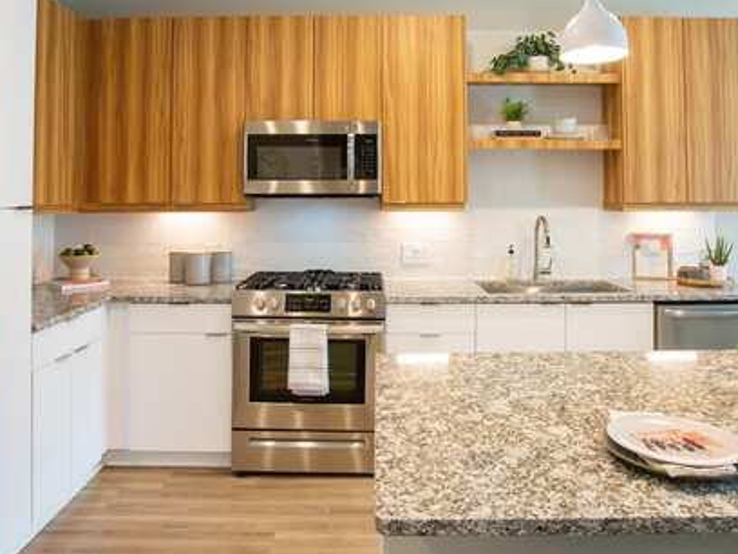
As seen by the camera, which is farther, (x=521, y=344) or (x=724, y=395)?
(x=521, y=344)

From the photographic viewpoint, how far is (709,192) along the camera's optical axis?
136 inches

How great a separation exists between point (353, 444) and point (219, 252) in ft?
4.39

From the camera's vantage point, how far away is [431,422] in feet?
4.38

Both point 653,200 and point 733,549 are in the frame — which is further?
point 653,200

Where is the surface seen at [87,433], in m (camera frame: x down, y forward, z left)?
(0.73, 2.98, 1.31)

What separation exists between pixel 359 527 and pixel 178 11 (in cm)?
304

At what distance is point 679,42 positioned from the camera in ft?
11.2

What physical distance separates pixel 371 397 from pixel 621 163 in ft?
6.16

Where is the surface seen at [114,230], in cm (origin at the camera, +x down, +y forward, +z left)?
(-28, 378, 151)

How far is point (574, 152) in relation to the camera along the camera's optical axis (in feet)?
12.4

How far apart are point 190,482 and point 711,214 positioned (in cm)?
329

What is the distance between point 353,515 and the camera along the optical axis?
2.78 meters

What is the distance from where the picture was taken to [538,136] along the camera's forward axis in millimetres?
3489

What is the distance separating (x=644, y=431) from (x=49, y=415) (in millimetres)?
2283

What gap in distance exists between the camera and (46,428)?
256 cm

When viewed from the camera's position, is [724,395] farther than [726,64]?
No

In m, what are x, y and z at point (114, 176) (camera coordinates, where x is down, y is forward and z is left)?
(-0.55, 3.46, 1.39)

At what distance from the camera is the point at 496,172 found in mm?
3773

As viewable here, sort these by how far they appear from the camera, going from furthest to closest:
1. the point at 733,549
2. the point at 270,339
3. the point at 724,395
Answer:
the point at 270,339
the point at 724,395
the point at 733,549

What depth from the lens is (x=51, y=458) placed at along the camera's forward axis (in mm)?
2616

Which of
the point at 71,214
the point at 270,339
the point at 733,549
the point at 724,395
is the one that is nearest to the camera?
the point at 733,549

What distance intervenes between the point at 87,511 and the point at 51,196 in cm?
147
